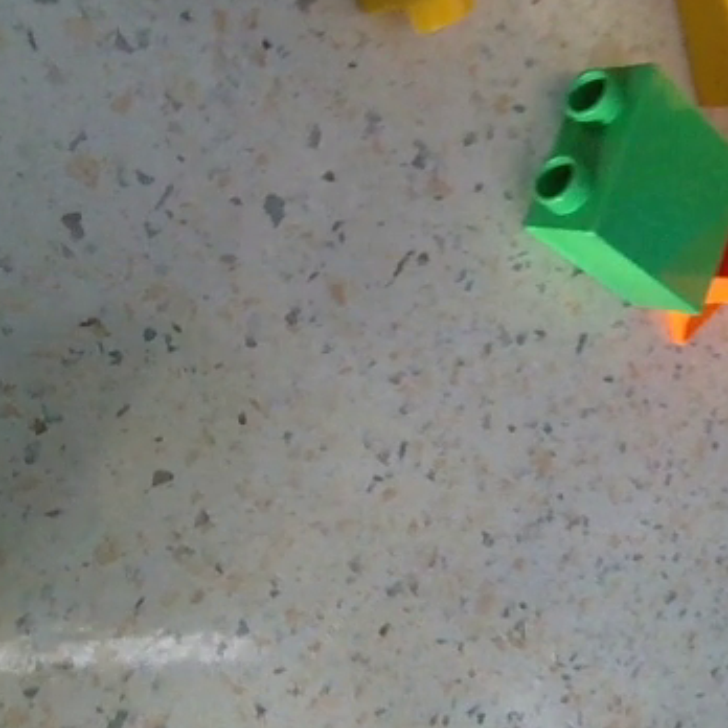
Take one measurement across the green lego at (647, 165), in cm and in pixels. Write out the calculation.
Actual size ~ 3.6 cm
Edge pixels: (602, 283), (677, 90)
Apparent size = sqrt((677 - 602)**2 + (283 - 90)**2) = 207 px
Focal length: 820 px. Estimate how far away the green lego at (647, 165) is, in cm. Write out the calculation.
Distance = focal length * actual size / apparent size = 820 * 3.6 / 207 = 14.3 cm
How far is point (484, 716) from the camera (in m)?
0.159
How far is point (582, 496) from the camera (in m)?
0.166
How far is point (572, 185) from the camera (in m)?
0.132
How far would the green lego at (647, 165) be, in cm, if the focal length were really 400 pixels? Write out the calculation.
Distance = focal length * actual size / apparent size = 400 * 3.6 / 207 = 7.0 cm
